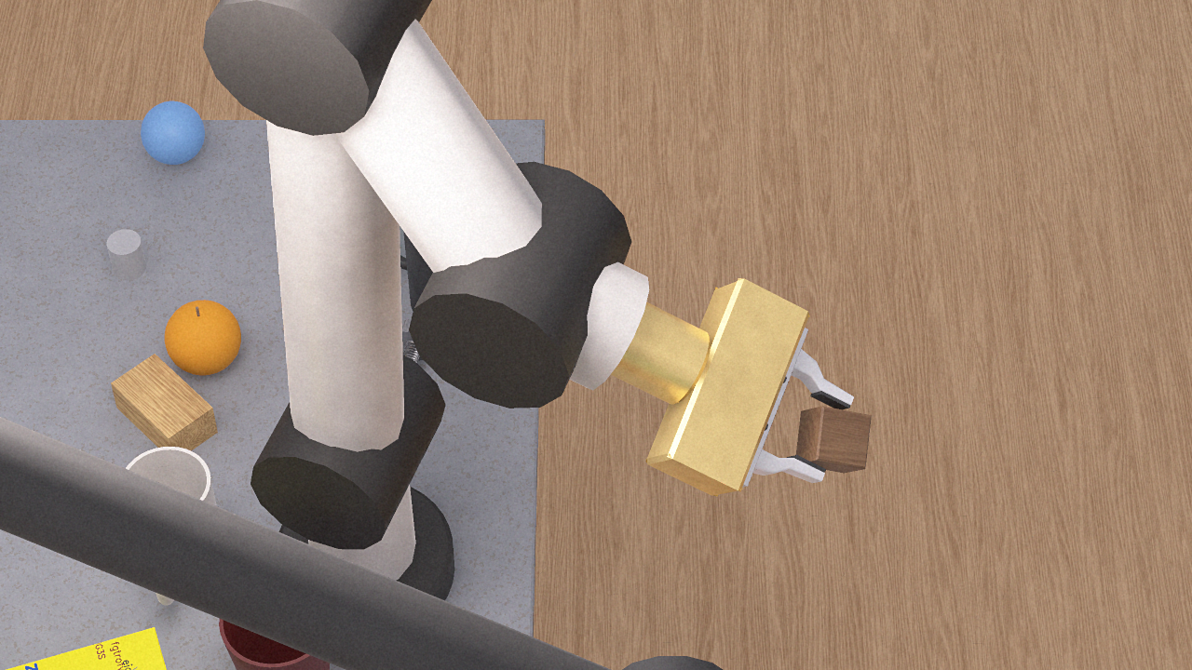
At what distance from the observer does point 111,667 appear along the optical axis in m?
1.894

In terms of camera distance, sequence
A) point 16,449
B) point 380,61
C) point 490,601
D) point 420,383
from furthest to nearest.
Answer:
point 490,601
point 420,383
point 380,61
point 16,449

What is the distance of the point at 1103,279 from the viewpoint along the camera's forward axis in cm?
328.4

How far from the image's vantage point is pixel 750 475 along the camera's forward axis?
5.490 feet

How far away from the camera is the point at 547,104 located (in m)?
3.482

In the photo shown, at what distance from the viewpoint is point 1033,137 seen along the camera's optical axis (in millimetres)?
3439

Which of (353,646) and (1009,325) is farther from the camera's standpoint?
(1009,325)

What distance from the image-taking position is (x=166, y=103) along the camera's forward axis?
7.565ft

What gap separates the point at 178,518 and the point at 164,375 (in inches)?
33.52

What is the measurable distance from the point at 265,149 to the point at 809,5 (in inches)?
55.84

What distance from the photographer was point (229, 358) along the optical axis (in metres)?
2.159

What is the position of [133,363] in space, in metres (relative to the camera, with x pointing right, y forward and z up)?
(-0.390, 2.190, -0.024)

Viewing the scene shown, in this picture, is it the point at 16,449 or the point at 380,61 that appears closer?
the point at 16,449

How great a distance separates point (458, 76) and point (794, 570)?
0.905m

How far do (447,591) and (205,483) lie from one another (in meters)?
0.207

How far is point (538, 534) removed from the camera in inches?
119.84

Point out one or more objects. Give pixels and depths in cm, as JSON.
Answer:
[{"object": "block", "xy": [833, 438], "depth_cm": 169.0}, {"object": "ball", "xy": [172, 132], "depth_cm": 229.1}]

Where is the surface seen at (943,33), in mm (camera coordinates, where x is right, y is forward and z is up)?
(478, 3563, 415)
